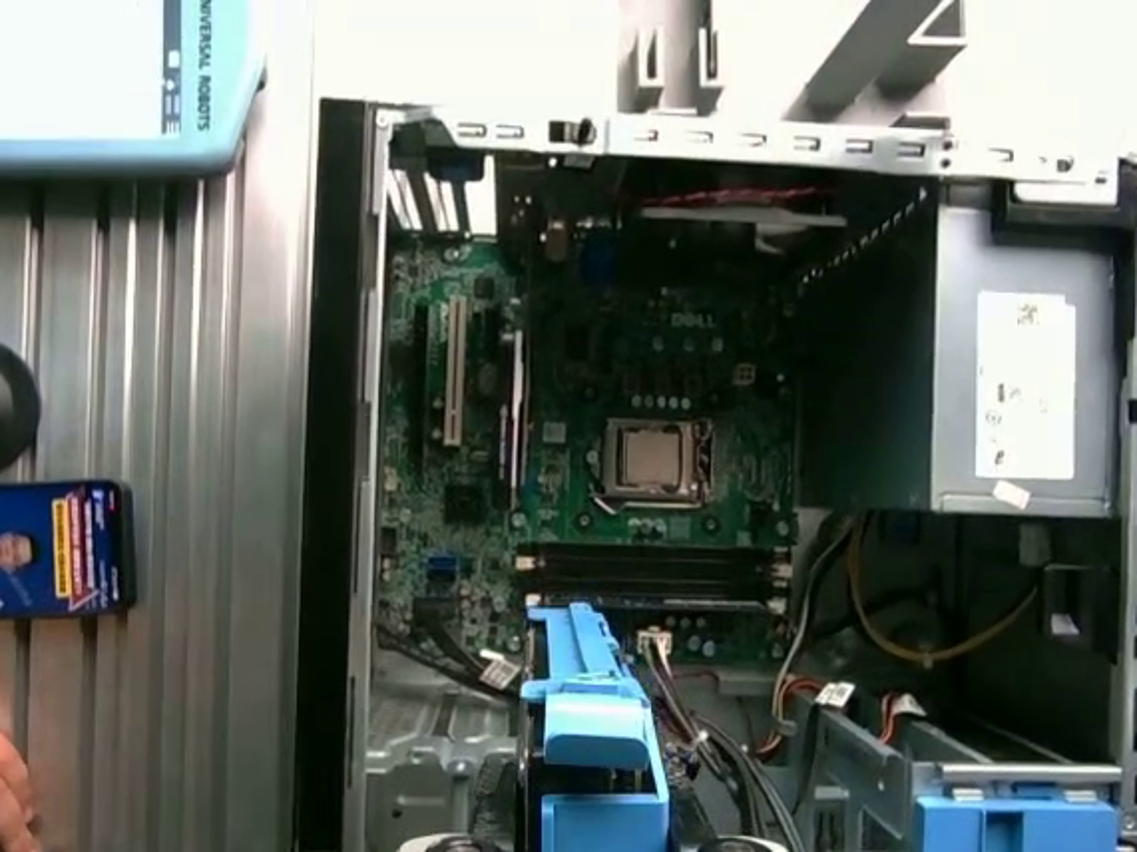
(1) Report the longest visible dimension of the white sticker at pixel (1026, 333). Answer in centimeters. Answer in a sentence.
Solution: The estimate for the length of the white sticker at pixel (1026, 333) is 7.8cm.
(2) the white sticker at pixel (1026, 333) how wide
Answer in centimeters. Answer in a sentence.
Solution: Side to side, the width of the white sticker at pixel (1026, 333) is about 4.2cm.
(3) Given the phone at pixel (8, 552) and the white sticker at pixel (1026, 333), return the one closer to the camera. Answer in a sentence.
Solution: For the phone at pixel (8, 552) versus the white sticker at pixel (1026, 333), closer to the camera is the white sticker.
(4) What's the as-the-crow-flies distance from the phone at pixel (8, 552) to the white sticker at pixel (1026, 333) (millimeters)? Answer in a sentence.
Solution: The straight-line distance between the phone at pixel (8, 552) and the white sticker at pixel (1026, 333) is 540mm.
